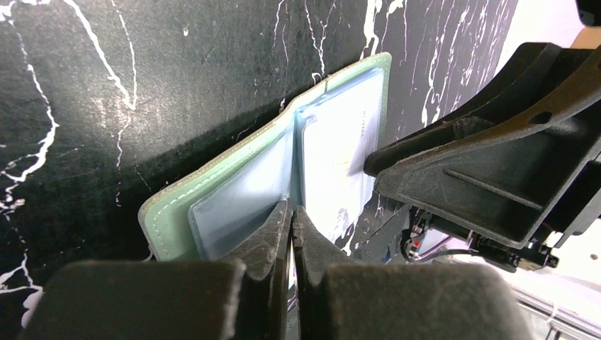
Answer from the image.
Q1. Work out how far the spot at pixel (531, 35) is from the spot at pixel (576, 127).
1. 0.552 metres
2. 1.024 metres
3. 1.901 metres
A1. 1

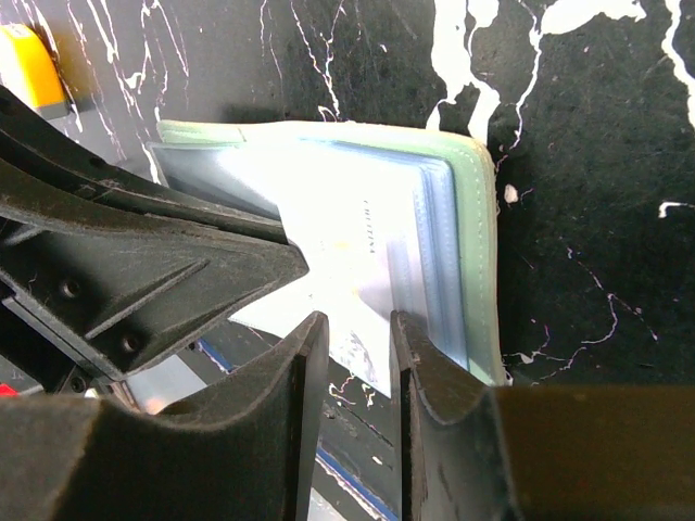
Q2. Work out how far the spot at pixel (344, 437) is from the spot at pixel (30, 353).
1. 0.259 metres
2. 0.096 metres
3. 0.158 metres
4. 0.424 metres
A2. 3

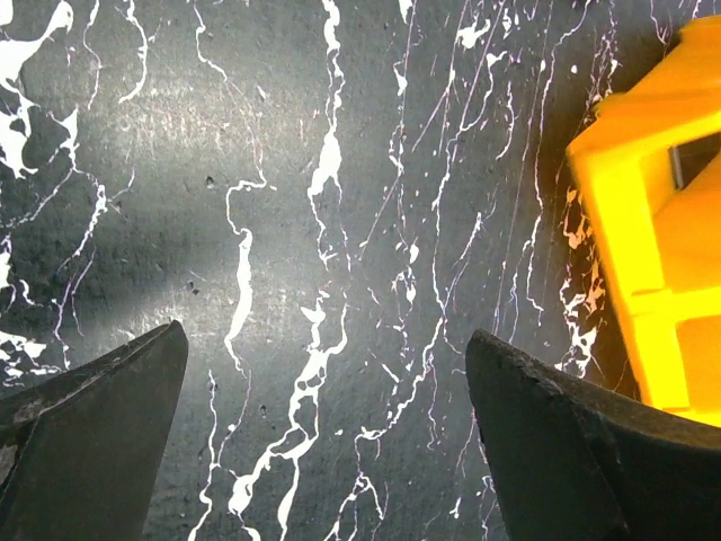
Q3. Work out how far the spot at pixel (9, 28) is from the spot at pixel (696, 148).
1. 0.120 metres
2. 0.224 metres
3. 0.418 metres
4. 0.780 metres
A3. 3

